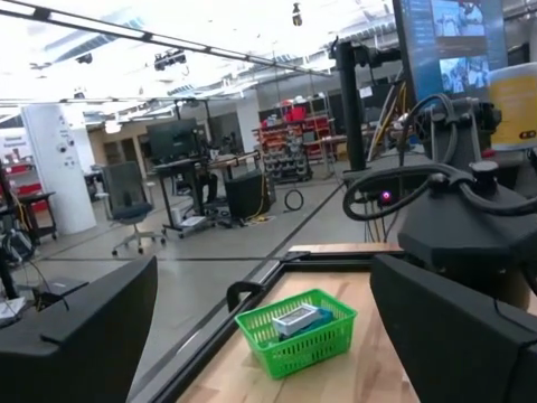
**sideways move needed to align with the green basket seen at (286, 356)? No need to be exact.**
It comes to 6 centimetres to the right.

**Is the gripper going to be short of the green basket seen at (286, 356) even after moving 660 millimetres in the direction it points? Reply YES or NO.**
NO

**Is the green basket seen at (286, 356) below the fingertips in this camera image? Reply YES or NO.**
YES.

